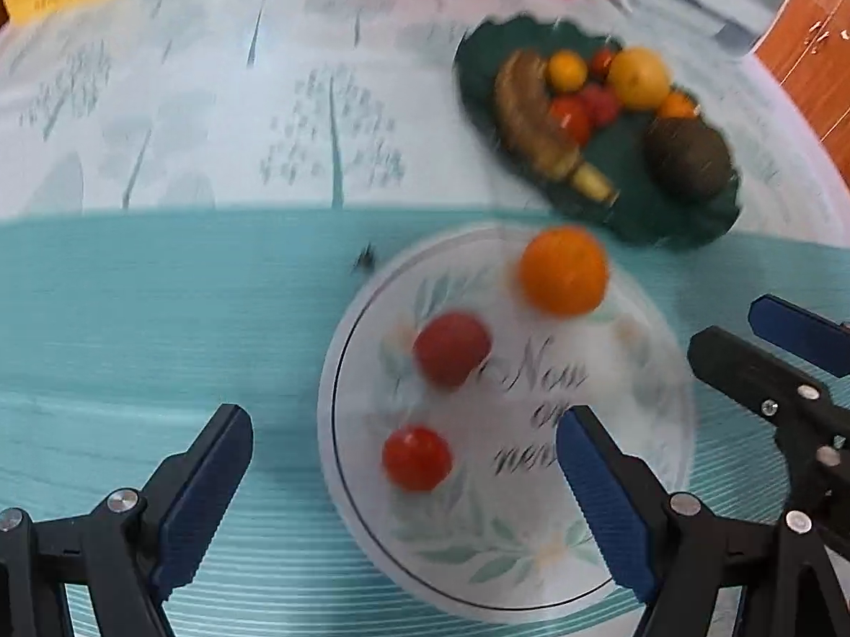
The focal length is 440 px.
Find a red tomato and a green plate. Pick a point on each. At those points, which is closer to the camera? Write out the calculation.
Red tomato: at (415, 454), depth ≈ 16.5 cm
Green plate: at (644, 217), depth ≈ 25.5 cm
Comparison: 16.5 < 25.5
Closer: red tomato
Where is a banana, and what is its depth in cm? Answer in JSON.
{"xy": [528, 129], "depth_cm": 22.4}
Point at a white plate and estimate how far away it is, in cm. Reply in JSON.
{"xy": [495, 545], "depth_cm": 17.0}
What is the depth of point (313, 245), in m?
0.223
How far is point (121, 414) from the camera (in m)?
0.172
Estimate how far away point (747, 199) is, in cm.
30.0
